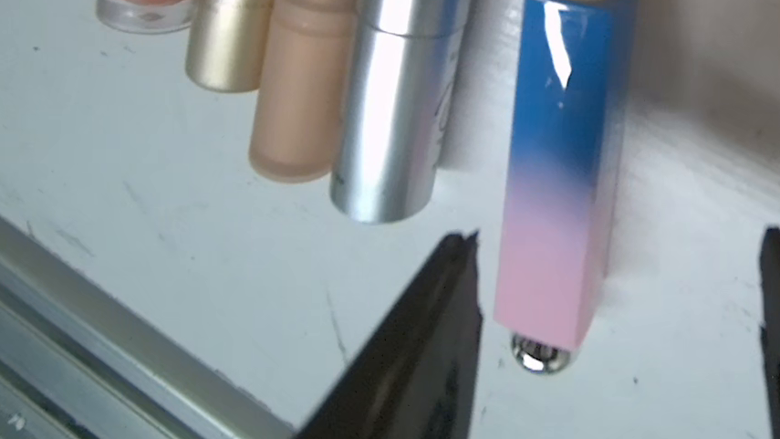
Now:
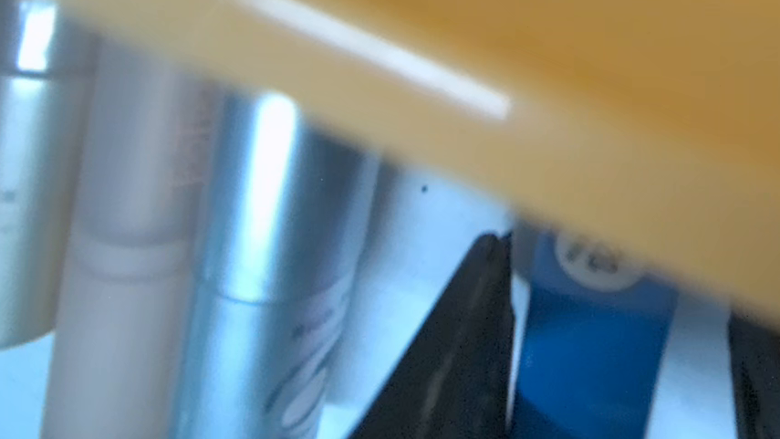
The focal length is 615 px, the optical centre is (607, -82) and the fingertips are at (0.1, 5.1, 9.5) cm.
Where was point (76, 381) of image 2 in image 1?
[276, 105]
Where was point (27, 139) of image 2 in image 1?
out of view
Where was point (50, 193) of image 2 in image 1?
out of view
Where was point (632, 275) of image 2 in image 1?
out of view
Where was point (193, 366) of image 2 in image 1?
[353, 83]
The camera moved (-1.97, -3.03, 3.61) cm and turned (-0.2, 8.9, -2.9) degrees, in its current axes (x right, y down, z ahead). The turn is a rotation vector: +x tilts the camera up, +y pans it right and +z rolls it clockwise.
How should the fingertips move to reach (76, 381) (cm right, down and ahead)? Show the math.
Same point in image 1: (276, 105)
Lens distortion: small
Corrected for the turn = (276, 105) rotated by (0.2, -8.9, 2.9) degrees = (130, 101)
Parallax in y = 101 - 381 = -280 px
Pixels from centre = 101 - (-82) = 183 px
Depth = (focal length × move down - pixels from centre × move ahead) / parallax = (615 × (-3.03) - 183 × 3.61) / (-280) = (-1863.45 - 660.63) / (-280) = -2524.08 / (-280) = 9.0 cm
Right of the camera ≈ -7.8 cm
Down from the camera ≈ 6.3 cm
Offset = (right, down, depth) - fingertips = (-7.8, 6.3, 9.0) - (0.1, 5.1, 9.5) = (-7.9, 1.2, -0.5) cm
If I closed now, would that point be between the fingertips? no
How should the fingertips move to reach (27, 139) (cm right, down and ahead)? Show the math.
Same point in image 1: out of view, so can't triangulate
Estimated depth ≈ 8.9 cm
Right of the camera ≈ -8.4 cm
Down from the camera ≈ 3.0 cm
Offset = (right, down, depth) - fingertips = (-8.4, 3.0, 8.9) - (0.1, 5.1, 9.5) = (-8.5, -2.1, -0.6) cm
If I closed now, would that point be between the fingertips? no
